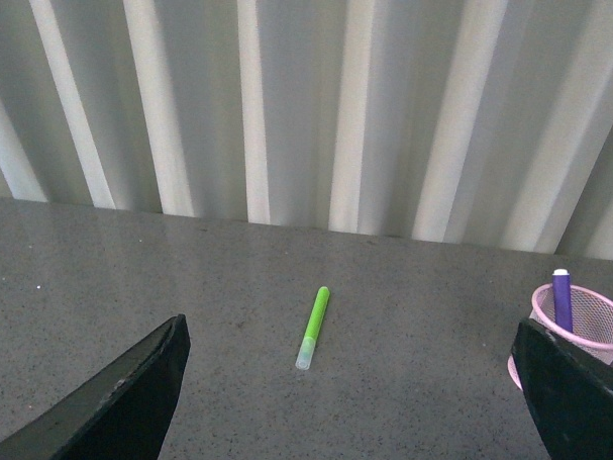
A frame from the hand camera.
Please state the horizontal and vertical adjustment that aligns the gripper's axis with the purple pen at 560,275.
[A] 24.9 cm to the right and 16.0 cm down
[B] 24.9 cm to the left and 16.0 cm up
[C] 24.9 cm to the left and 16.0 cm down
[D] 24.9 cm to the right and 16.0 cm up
A
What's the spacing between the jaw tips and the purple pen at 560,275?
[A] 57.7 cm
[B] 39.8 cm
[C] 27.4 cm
B
